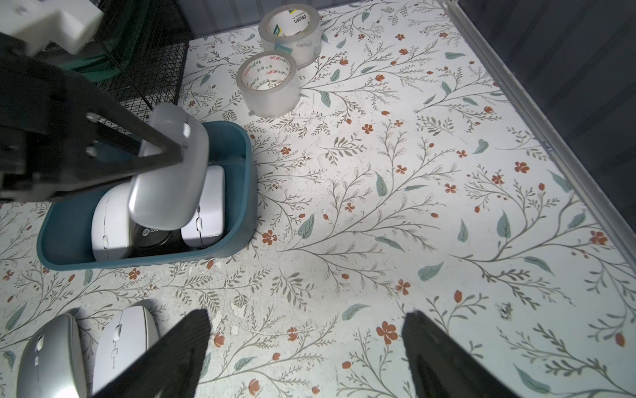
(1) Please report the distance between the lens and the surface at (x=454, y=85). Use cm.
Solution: The depth is 35.2 cm.
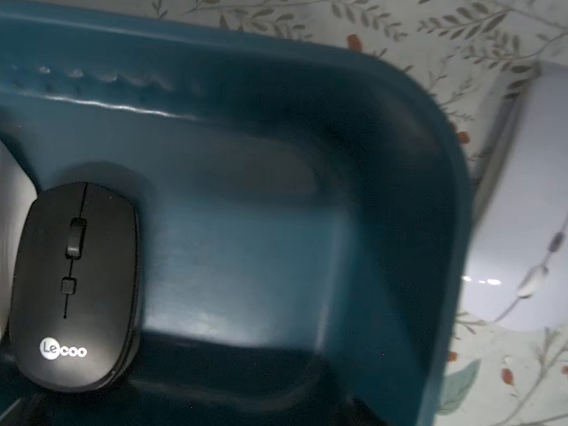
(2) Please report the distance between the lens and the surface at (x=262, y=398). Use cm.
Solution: The depth is 18.4 cm.
